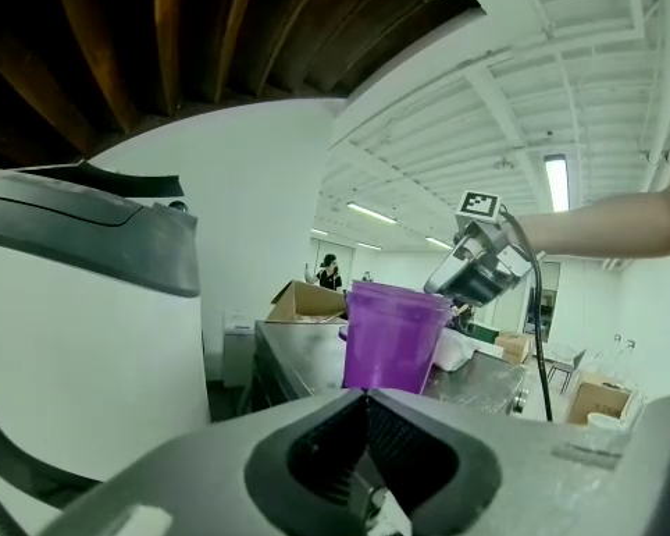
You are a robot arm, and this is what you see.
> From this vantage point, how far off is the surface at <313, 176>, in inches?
About 63.3 inches.
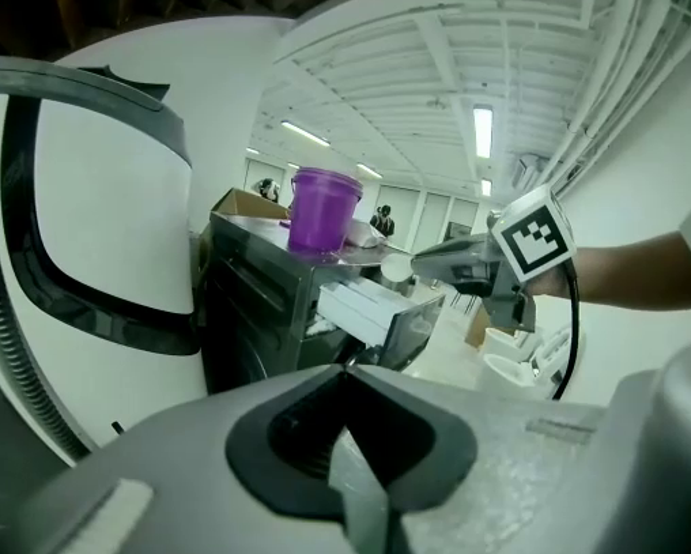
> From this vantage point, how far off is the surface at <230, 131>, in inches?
About 46.6 inches.
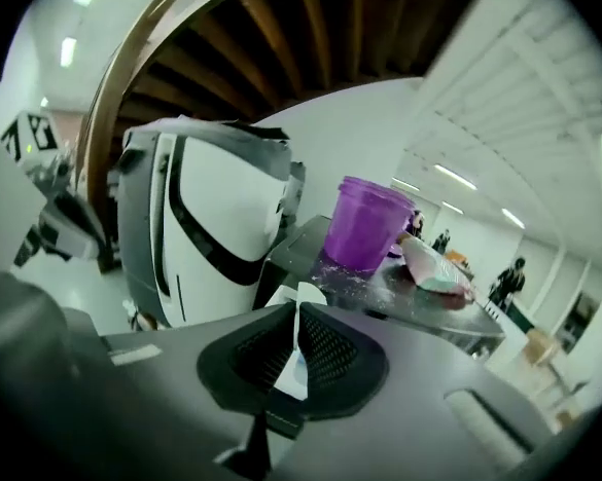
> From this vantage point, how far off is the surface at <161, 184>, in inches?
About 13.8 inches.
